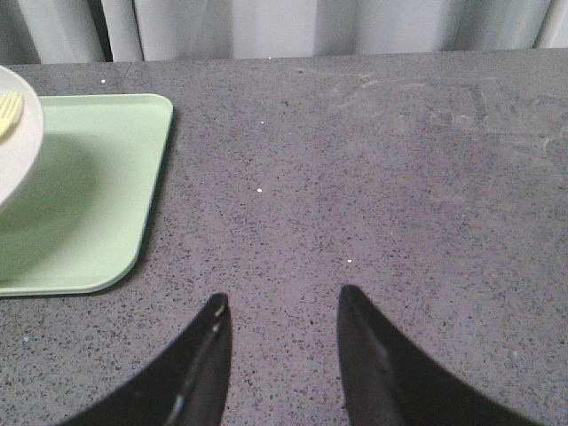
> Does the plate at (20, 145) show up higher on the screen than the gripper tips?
yes
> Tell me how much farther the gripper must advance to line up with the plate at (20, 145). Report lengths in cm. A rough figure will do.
25
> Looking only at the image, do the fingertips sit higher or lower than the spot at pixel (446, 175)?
lower
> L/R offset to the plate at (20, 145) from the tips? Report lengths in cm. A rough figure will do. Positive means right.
-21
